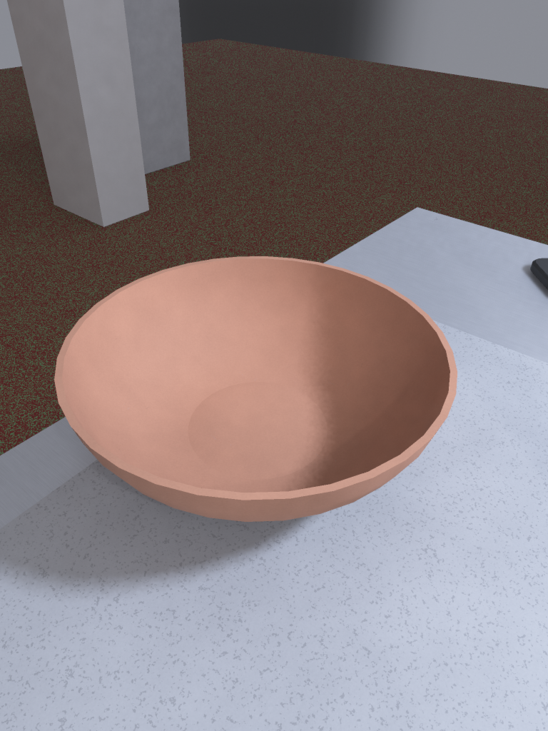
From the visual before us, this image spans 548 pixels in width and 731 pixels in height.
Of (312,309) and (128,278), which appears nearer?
(312,309)

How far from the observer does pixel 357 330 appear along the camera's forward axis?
303mm

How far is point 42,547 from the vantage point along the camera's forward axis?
225 millimetres

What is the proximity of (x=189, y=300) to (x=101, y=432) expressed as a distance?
0.101 meters

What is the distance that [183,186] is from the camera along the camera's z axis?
2293 millimetres

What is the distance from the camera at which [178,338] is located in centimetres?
30.6

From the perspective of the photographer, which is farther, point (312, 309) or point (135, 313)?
point (312, 309)

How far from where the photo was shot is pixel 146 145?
233.9cm

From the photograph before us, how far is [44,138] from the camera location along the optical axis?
1933 millimetres

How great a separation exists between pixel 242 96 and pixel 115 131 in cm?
205.7

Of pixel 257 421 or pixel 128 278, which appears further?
pixel 128 278

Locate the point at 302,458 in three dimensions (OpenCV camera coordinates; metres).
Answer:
(0.013, 0.044, 0.261)

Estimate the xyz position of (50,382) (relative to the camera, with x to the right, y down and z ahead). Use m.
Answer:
(-0.516, 0.040, 1.279)

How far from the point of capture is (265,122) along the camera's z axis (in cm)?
311.3

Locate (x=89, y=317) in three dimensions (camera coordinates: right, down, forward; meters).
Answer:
(-0.088, -0.023, 0.263)

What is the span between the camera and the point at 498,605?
0.687 ft

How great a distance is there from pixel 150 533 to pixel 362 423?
11.2 centimetres

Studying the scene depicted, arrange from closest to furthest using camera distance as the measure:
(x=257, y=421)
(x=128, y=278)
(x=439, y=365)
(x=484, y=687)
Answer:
(x=484, y=687) → (x=439, y=365) → (x=257, y=421) → (x=128, y=278)

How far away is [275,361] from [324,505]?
135 mm

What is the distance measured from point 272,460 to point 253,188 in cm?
217.4

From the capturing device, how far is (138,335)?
29.2 cm

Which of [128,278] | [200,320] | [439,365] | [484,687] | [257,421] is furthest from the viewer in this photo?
[128,278]

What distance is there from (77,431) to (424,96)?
162.00 inches
